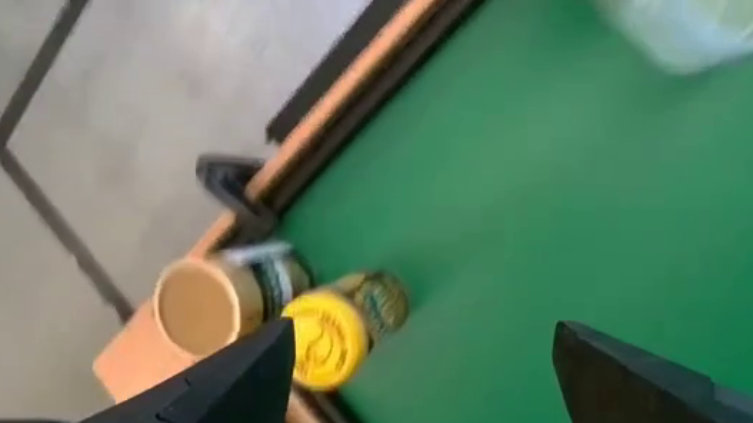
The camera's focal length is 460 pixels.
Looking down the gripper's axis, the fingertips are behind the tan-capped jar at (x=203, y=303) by 13.0 cm.
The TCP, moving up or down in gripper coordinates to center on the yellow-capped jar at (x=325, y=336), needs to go 5.9 cm down.
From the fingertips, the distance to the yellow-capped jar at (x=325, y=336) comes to 12.8 cm.
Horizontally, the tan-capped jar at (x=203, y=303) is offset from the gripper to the left.
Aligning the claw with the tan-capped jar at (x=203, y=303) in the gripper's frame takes 10.1 cm left and 5.1 cm down.
